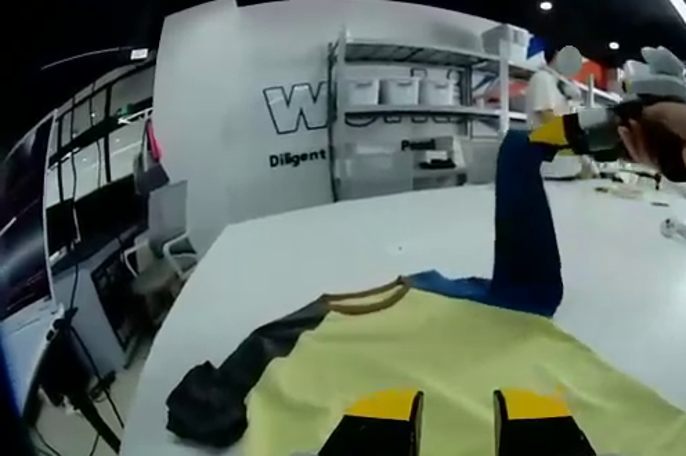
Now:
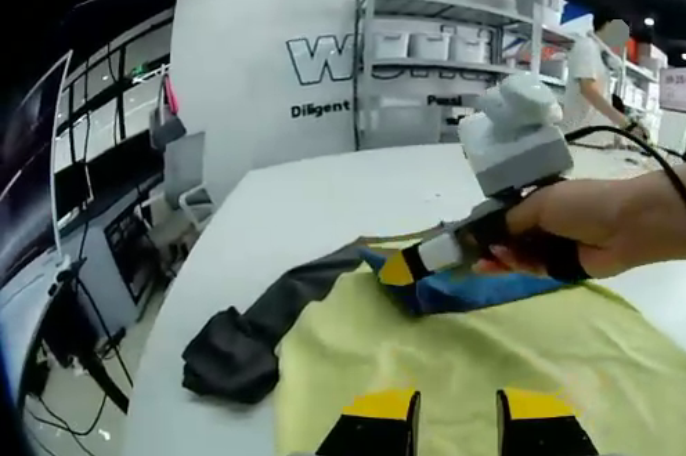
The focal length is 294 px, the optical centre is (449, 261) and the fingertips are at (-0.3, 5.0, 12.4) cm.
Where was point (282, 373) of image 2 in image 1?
[250, 422]
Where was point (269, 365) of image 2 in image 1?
[239, 413]
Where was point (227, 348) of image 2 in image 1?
[204, 397]
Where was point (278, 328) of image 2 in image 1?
[247, 380]
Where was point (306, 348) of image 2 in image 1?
[270, 400]
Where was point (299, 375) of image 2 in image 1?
[263, 425]
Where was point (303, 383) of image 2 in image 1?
[267, 432]
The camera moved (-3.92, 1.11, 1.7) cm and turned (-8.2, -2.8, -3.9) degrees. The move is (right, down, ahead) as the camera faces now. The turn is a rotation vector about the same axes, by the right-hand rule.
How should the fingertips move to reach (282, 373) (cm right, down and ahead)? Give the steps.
Same point in image 1: (250, 422)
Lens distortion: too large to triangulate
Estimated depth ≈ 18.7 cm
Right of the camera ≈ -12.8 cm
Down from the camera ≈ 8.6 cm
Offset = (right, down, depth) - fingertips = (-12.8, 8.6, 18.7) - (-0.3, 5.0, 12.4) = (-12.5, 3.6, 6.3) cm
Would the fingertips close on that exact spot? no
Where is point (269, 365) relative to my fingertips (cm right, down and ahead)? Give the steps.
Same point in image 1: (239, 413)
Lens distortion: too large to triangulate
Estimated depth ≈ 18.6 cm
Right of the camera ≈ -14.0 cm
Down from the camera ≈ 8.0 cm
Offset = (right, down, depth) - fingertips = (-14.0, 8.0, 18.6) - (-0.3, 5.0, 12.4) = (-13.7, 3.0, 6.2) cm
Would the fingertips close on that exact spot? no
